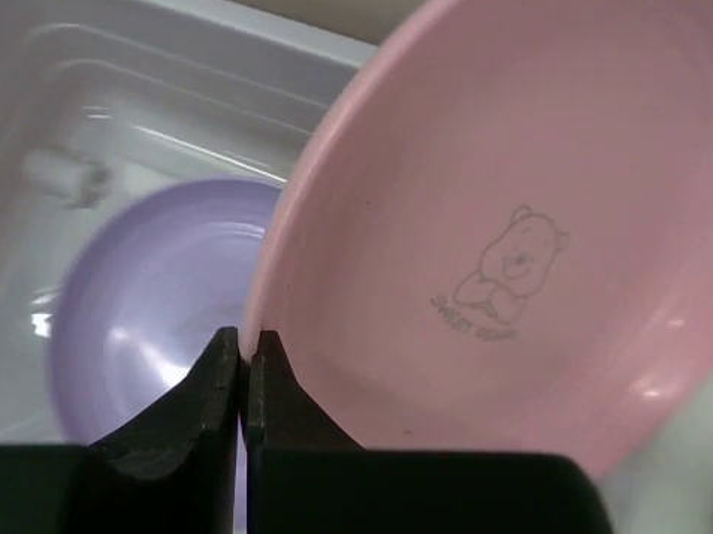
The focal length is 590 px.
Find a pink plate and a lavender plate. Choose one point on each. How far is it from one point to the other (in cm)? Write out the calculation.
Pink plate: at (499, 261), depth ≈ 17.1 cm
Lavender plate: at (163, 275), depth ≈ 37.3 cm
Offset across the image ≈ 13.5 cm
Depth offset = 37.3 − 17.1 = 20.2 cm
Straight-line distance = √(offset across the image² + depth offset²) = √(13.5² + 20.2²) = 24.3 cm
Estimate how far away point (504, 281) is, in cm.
17.5
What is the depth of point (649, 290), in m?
0.20
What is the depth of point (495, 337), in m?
0.18
